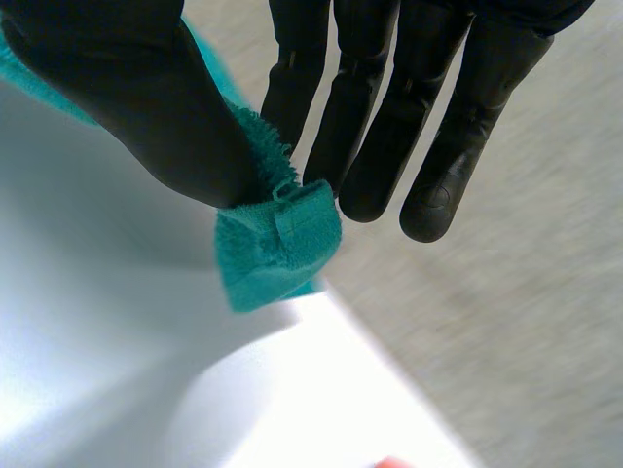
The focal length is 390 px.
Straight-line distance, the surface at <193, 410> to the surface at <151, 348>? Use inches. Return JSON. Answer: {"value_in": 2.4}
Give the 3D distance separating the surface at <441, 306> and the surface at <308, 140>. Use inches. Return JSON. Answer: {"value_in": 13.9}
Estimate the true distance between the surface at <114, 381> and the surface at <43, 441>. Use inches. Return JSON. Answer: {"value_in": 2.3}
Depth to the surface at <308, 140>, please. Use inches. Return JSON. Answer: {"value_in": 26.3}
Along the viewing direction, how far away is the surface at <151, 348>? Use inches. Return JSON. Answer: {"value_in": 12.6}
Can you tell me whether the surface at <193, 410> or the surface at <422, 274> is closer to the camera? Return JSON. Answer: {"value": "surface at <193, 410>"}
Which object lies further away from the lens, the surface at <441, 306> or the surface at <43, 441>? Return JSON. Answer: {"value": "surface at <441, 306>"}
